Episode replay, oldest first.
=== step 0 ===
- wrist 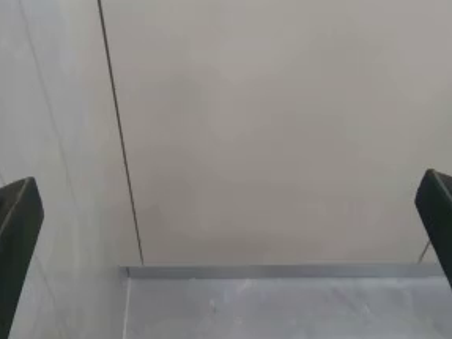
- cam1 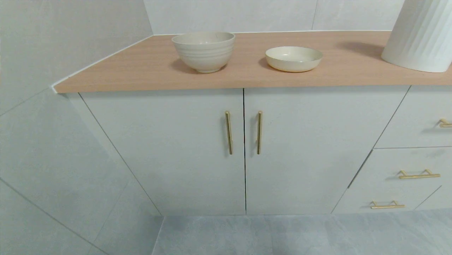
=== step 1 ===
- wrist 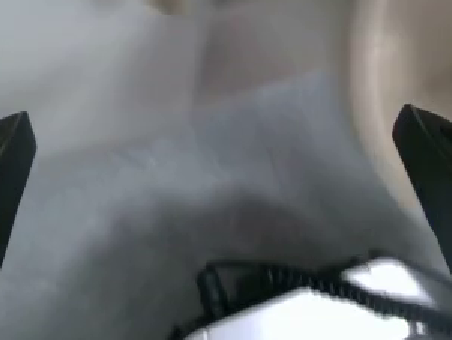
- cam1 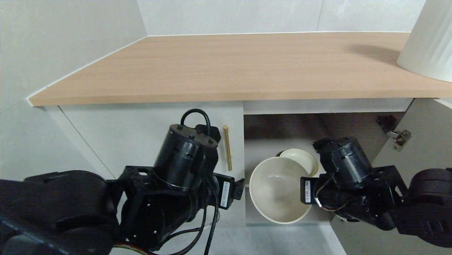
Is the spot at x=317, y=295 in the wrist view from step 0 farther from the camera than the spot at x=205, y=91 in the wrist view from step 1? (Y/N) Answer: Y.
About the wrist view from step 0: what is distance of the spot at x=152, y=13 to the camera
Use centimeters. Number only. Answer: 43.5
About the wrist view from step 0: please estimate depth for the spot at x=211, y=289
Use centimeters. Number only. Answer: 77.7
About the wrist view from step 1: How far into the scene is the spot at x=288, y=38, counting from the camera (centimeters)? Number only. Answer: 58.8
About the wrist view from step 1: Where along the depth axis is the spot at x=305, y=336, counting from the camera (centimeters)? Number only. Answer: 48.9
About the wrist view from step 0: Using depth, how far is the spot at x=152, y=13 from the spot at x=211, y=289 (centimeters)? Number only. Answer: 46.4
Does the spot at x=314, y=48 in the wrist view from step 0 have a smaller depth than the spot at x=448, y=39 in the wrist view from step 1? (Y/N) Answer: N.
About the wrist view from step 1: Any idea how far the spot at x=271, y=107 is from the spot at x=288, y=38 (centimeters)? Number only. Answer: 14.9
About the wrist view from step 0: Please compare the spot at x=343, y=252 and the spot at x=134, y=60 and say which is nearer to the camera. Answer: spot at x=134, y=60
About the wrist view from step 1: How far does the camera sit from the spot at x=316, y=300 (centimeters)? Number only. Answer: 49.1
